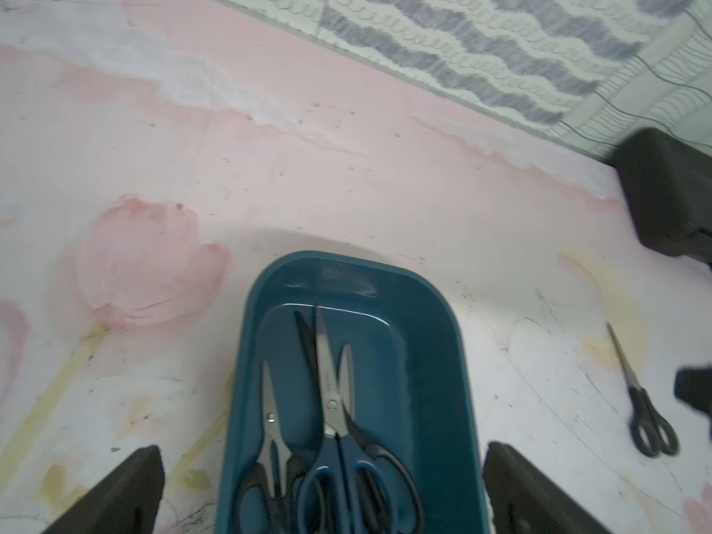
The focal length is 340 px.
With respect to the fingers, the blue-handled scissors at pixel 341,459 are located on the right.
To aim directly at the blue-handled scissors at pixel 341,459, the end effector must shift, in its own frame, down.
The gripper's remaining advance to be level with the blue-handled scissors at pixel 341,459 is 4 inches.
